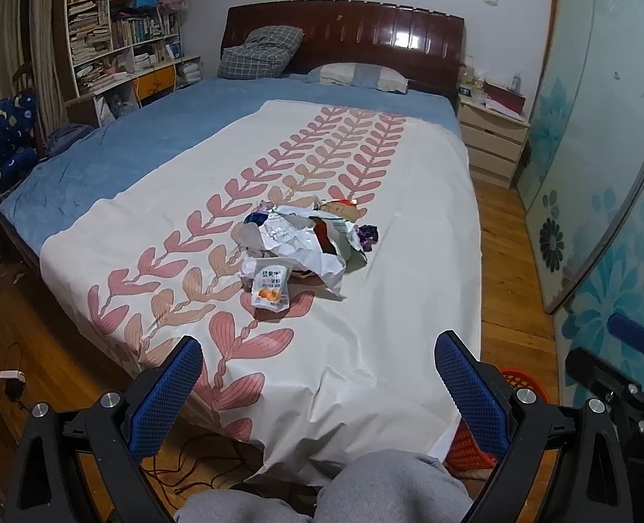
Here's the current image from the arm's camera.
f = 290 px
With the surface at (434, 428) set to zero depth, the surface at (199, 319) sits at 0.05m.
Ranking the surface at (370, 224) and the surface at (483, 39) by depth, the farther comes out as the surface at (483, 39).
From the lens, the surface at (447, 180) is about 0.68m away.
The surface at (479, 314) has a depth from the camera of 0.41m.
The estimated depth of the surface at (87, 213) from the camera is 0.51m.
The distance from the surface at (483, 39) to the surface at (87, 213) is 2.37m.
Between the surface at (447, 180) and the surface at (370, 224), the distance is 0.32m.
